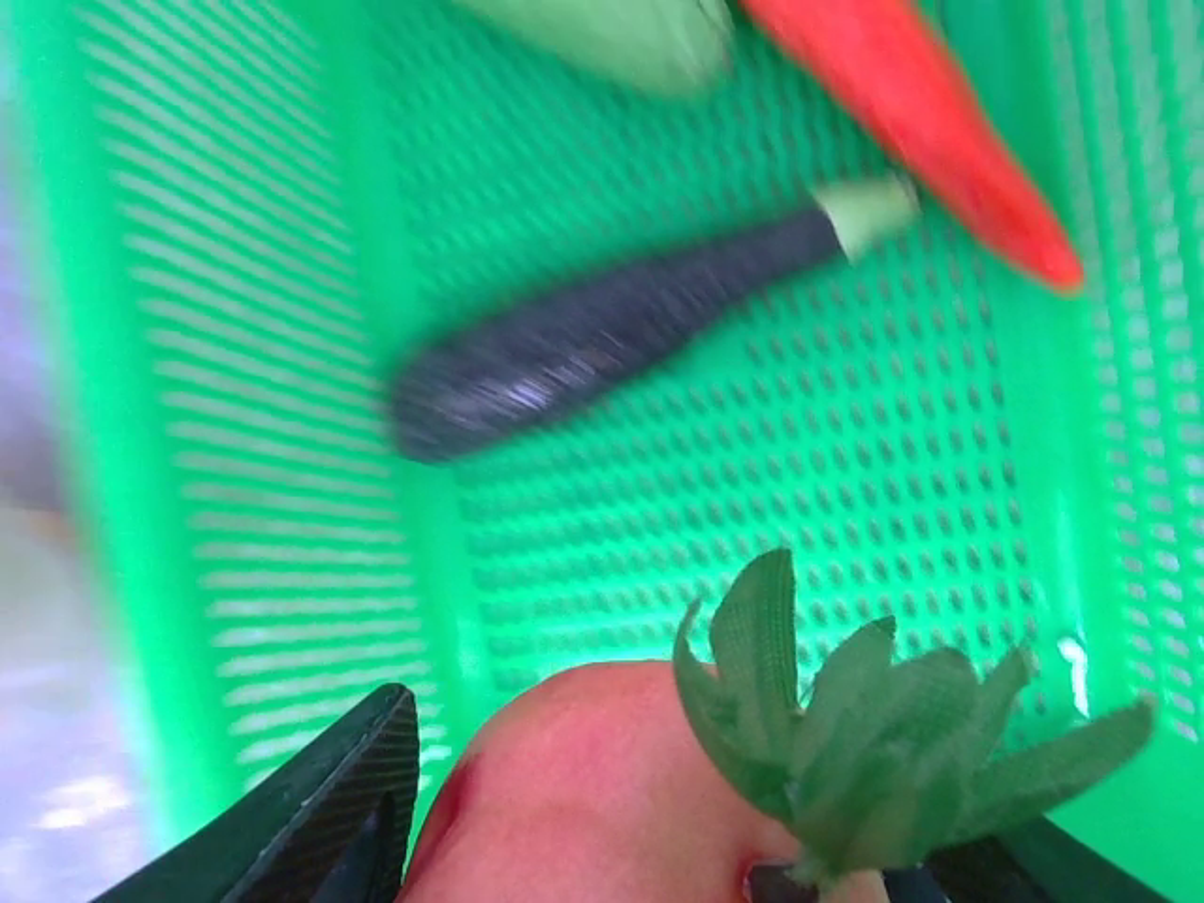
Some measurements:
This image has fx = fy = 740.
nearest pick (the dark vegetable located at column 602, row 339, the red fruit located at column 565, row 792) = red fruit
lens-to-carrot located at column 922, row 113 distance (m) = 0.189
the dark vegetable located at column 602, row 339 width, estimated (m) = 0.028
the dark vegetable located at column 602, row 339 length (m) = 0.164
